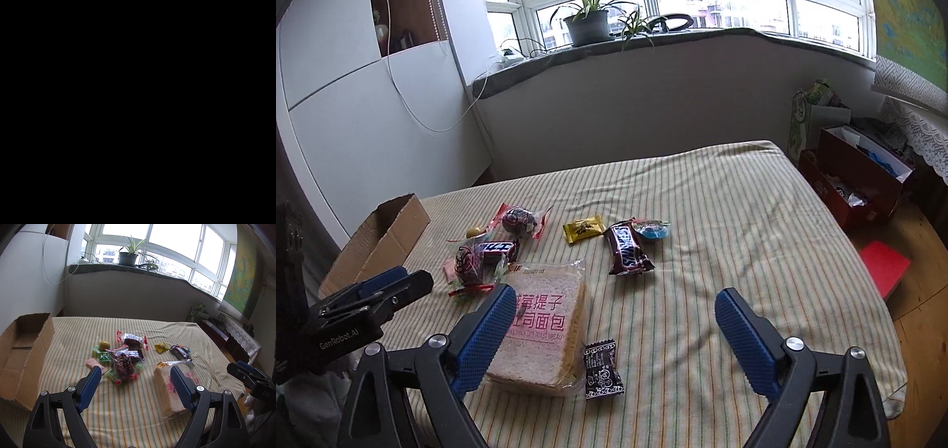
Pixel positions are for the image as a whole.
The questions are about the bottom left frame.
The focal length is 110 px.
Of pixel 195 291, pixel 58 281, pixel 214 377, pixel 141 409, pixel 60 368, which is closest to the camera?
pixel 141 409

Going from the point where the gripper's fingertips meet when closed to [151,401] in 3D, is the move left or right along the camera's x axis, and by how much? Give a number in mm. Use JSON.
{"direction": "right", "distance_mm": 29}

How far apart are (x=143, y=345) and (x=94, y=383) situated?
20.5cm

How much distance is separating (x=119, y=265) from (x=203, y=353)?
701 millimetres

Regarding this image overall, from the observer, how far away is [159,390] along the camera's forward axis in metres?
0.192

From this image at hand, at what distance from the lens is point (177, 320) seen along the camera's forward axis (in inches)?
38.52

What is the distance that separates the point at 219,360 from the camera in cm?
30.5

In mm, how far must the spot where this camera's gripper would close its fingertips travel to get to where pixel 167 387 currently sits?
84

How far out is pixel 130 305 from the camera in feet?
2.573

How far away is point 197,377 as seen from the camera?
0.767 ft

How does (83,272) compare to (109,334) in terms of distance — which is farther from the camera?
(83,272)

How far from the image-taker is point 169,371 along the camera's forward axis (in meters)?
0.192

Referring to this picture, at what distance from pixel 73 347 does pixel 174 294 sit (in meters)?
0.830

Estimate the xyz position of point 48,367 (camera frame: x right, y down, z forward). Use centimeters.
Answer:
(-19.4, 6.6, 16.8)

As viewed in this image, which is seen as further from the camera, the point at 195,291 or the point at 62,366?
the point at 195,291

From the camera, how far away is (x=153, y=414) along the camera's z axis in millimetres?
152

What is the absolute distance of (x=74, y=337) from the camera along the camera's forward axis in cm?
26.3

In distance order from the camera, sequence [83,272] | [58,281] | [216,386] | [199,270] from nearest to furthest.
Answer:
1. [216,386]
2. [58,281]
3. [83,272]
4. [199,270]

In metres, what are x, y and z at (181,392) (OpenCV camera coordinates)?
(0.040, 0.048, 0.079)

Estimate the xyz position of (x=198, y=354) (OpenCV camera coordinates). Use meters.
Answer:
(0.214, 0.053, 0.314)

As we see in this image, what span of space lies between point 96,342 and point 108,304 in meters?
0.552

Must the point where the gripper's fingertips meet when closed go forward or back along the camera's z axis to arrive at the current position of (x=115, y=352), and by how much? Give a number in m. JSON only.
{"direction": "forward", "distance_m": 0.068}

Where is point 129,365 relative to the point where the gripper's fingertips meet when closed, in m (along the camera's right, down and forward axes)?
(-0.012, 0.015, 0.061)

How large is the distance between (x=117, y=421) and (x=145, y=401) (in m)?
0.064

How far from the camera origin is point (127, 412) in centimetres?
14.8

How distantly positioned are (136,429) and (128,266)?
868 millimetres

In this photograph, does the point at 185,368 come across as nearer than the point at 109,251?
Yes
